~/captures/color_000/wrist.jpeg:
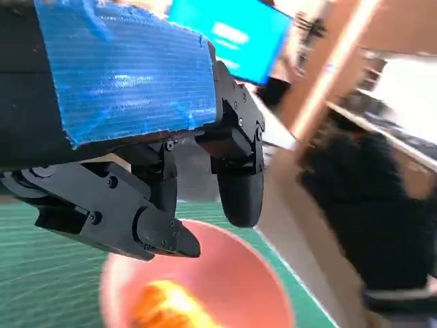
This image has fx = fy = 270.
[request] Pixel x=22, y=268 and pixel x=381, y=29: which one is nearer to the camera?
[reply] Pixel x=22, y=268.
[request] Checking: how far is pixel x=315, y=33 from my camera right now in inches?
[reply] 106.7 in.
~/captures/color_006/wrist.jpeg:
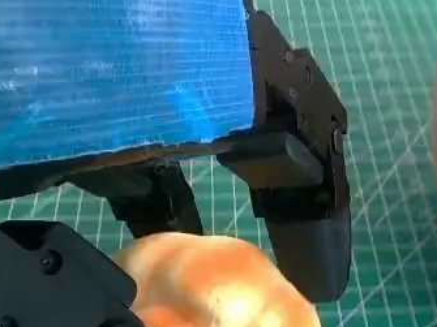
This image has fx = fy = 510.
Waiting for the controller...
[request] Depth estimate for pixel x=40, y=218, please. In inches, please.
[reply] 8.7 in.
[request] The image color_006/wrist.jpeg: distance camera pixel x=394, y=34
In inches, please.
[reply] 11.9 in.
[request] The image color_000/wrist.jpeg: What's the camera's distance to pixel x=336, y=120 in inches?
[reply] 124.7 in.
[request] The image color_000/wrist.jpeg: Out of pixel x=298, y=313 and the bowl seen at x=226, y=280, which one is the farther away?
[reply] Pixel x=298, y=313.
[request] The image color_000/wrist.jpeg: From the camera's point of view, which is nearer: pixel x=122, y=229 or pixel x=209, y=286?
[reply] Pixel x=122, y=229.
